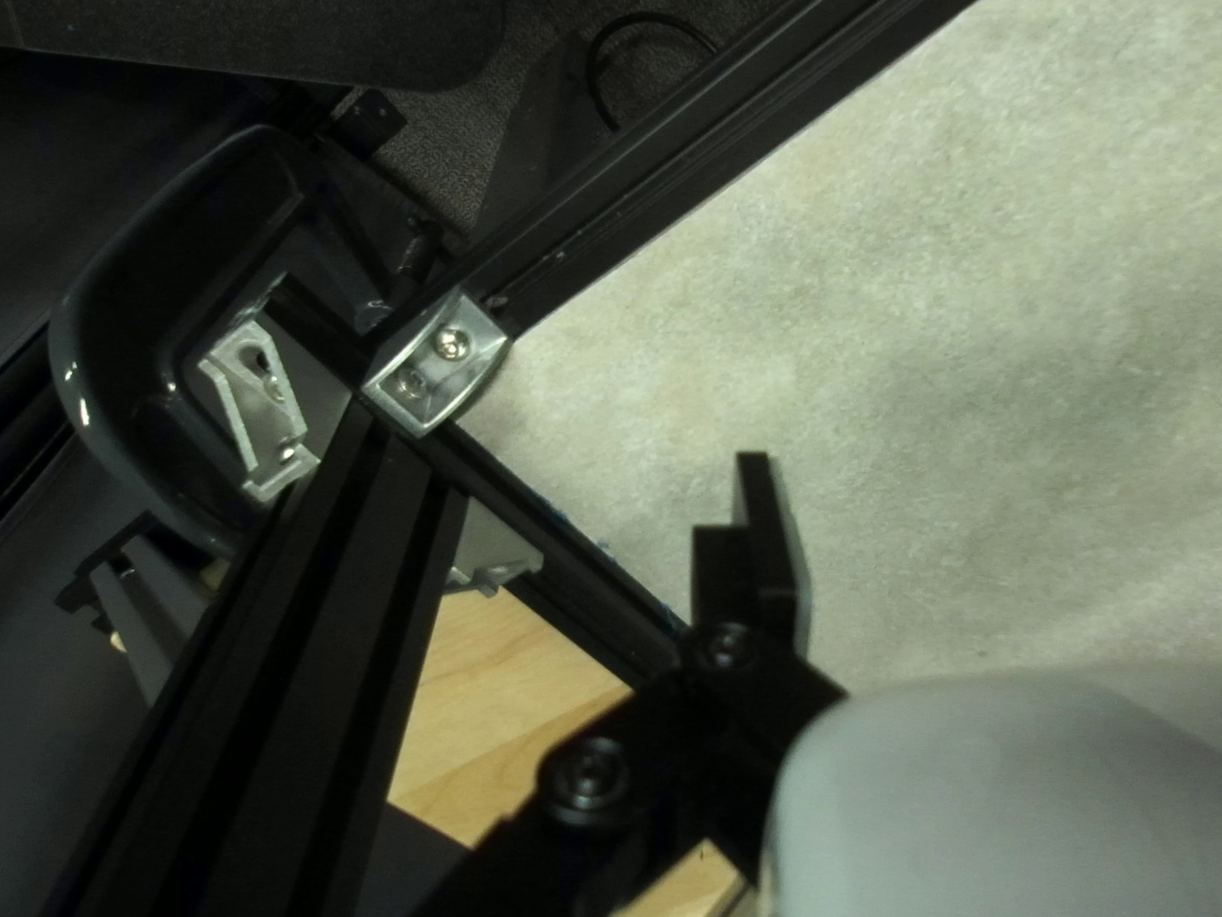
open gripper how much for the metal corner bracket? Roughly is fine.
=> 22 mm
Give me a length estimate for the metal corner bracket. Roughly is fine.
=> 35 mm
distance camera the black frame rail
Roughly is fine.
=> 207 mm
